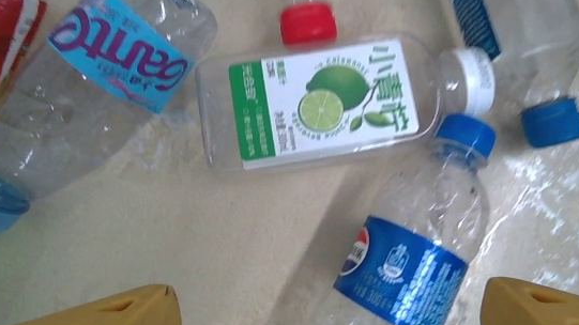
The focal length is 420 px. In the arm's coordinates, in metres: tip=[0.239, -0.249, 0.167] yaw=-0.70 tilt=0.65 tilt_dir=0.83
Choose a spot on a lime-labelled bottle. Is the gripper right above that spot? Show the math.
Lime-labelled bottle: at (278, 108)
Where the gripper would land: (317, 254)
Gap right in the picture ≈ -0.020 m
Gap up in the picture ≈ 0.076 m
Picture right, in the arm's axes = (cos(yaw), sin(yaw)) = (cos(-0.70), sin(-0.70)) = (0.765, -0.644)
Picture up, in the arm's axes = (-sin(yaw), cos(yaw)) = (0.644, 0.765)
Move = gap right × picture right + gap up × picture up = -0.020 × (0.765, -0.644) + 0.076 × (0.644, 0.765) = (0.034, 0.071) m
Goal = tip + move = (0.239, -0.249) + (0.034, 0.071) = (0.273, -0.178) m
Distance to move = √(0.034² + 0.071²) = 0.079 m
Lined up (within 0.02 m)? 0.079 ≥ 0.02, so no
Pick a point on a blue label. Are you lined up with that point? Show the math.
Blue label: at (397, 274)
Where the gripper would land: (317, 254)
Gap right in the picture ≈ 0.036 m
Gap up in the picture ≈ -0.006 m
Picture right, in the arm's axes = (cos(yaw), sin(yaw)) = (cos(-0.70), sin(-0.70)) = (0.765, -0.644)
Picture up, in the arm's axes = (-sin(yaw), cos(yaw)) = (0.644, 0.765)
Move = gap right × picture right + gap up × picture up = 0.036 × (0.765, -0.644) + (-0.006) × (0.644, 0.765) = (0.024, -0.028) m
Goal = tip + move = (0.239, -0.249) + (0.024, -0.028) = (0.263, -0.277) m
Distance to move = √(0.024² + (-0.028)²) = 0.037 m
Lined up (within 0.02 m)? 0.037 ≥ 0.02, so no
